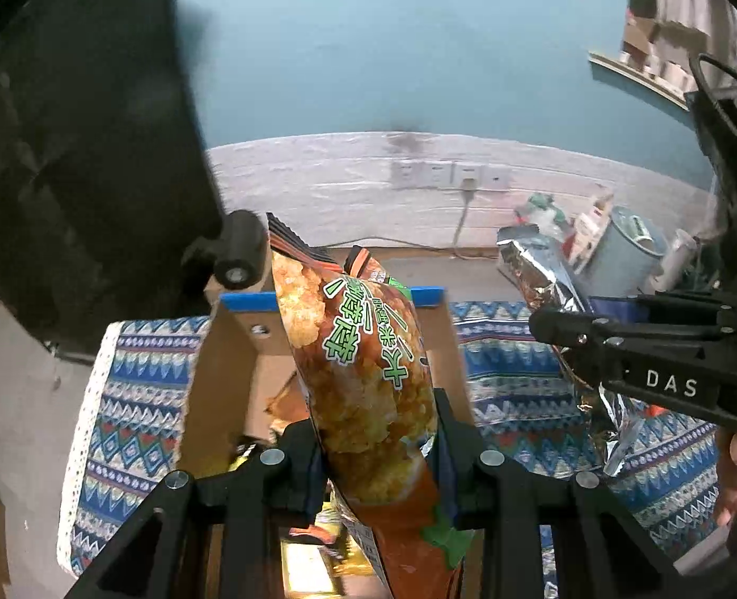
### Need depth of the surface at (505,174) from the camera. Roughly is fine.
Around 0.82 metres.

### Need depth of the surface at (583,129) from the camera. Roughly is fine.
Around 0.68 metres.

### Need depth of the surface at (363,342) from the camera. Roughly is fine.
Around 0.08 metres.

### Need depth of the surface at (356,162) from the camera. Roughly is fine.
Around 0.82 metres.

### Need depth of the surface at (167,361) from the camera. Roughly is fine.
Around 0.38 metres.

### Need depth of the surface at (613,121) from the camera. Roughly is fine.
Around 0.64 metres.

